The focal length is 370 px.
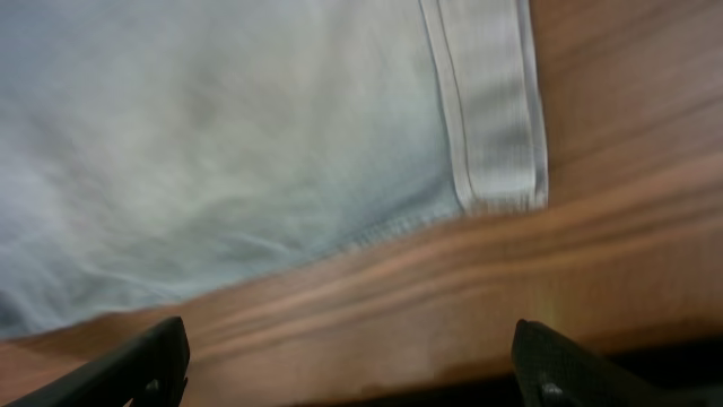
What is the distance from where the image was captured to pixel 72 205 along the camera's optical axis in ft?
0.788

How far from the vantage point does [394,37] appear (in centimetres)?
15.2

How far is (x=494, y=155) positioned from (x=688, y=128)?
77 millimetres

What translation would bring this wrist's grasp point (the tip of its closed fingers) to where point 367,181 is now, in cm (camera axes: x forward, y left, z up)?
(9.6, -0.5, 4.6)

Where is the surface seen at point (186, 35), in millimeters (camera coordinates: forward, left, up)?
(166, 78, 76)

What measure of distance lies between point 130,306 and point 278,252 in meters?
0.157

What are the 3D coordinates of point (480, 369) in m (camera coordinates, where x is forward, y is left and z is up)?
(0.257, -0.086, -0.117)

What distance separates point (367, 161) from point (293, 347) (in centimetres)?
17.4

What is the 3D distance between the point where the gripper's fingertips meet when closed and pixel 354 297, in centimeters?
14.8

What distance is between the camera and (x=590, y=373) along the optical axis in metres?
0.066

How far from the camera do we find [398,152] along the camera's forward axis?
0.588ft

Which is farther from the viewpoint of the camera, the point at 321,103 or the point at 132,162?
the point at 132,162

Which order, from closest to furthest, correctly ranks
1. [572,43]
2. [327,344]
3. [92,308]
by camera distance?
1. [572,43]
2. [327,344]
3. [92,308]

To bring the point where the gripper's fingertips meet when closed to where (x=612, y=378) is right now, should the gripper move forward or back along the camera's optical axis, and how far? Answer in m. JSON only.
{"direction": "back", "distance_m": 0.032}

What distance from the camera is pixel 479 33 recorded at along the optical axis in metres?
0.145

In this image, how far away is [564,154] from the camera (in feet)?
0.543

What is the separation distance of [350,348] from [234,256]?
0.109 m

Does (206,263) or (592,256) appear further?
(206,263)

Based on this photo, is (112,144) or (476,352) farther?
(476,352)

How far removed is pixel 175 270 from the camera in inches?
10.15

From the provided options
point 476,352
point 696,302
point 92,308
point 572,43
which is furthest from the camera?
point 92,308

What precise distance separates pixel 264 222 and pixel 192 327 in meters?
0.138

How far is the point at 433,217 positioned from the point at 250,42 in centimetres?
12.3

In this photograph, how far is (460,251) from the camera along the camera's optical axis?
0.205 metres

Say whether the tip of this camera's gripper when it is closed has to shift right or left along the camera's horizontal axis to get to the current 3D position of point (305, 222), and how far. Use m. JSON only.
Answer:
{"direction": "left", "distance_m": 0.030}

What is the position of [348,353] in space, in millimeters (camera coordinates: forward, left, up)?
(274, 7, -113)

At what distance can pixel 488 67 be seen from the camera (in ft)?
0.497
